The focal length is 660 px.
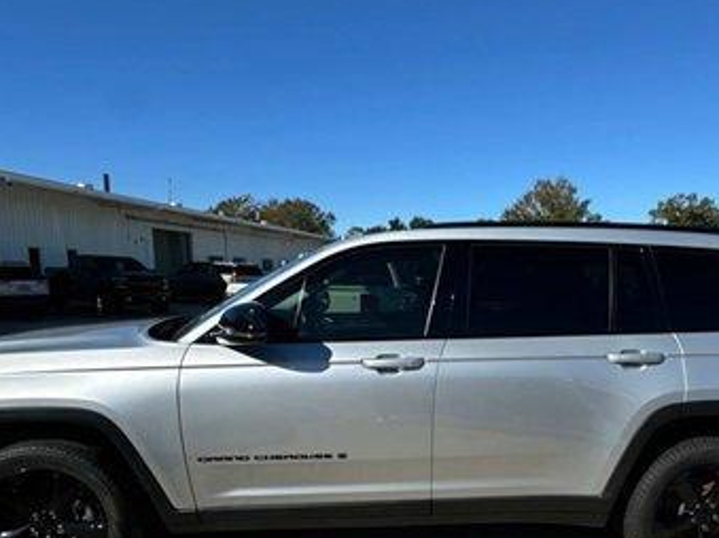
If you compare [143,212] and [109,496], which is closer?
[109,496]

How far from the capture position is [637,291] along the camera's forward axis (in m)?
3.29

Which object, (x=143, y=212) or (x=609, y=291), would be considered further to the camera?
(x=143, y=212)

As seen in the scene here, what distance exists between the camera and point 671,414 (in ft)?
10.1

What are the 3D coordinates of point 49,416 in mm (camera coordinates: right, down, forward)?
(-1437, 711, 3216)

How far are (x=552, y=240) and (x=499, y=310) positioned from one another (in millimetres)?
489

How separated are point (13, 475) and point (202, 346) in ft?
3.59

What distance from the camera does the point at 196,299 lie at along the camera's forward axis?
28.8 m

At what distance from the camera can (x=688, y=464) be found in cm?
308

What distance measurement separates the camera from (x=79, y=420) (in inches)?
126

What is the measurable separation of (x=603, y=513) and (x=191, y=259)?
1580 inches

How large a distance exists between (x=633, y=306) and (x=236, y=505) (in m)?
2.24

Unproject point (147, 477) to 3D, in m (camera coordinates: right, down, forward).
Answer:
(-1.01, 1.02, 3.21)

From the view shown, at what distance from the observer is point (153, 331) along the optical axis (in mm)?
3633

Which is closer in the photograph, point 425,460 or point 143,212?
point 425,460

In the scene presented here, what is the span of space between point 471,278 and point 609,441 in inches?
42.5

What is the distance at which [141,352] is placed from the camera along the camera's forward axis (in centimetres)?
328

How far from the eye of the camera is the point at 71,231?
98.1ft

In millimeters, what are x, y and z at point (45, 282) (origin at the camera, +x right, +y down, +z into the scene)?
(-8810, 548, 20075)

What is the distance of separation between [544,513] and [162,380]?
2009mm

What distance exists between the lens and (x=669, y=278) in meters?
3.32
